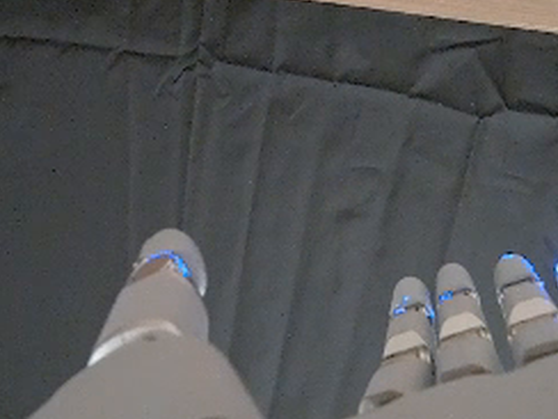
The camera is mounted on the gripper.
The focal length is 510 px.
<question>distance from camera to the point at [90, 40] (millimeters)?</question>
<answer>785mm</answer>
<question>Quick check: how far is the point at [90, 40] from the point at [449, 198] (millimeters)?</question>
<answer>554mm</answer>
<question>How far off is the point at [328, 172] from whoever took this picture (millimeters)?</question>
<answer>710mm</answer>
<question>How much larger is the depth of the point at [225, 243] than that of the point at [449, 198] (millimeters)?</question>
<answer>117mm</answer>
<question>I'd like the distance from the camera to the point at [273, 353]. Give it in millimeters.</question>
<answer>769mm</answer>
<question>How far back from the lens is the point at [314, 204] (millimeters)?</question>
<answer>722mm</answer>
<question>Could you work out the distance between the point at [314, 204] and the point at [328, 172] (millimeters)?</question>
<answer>46mm</answer>
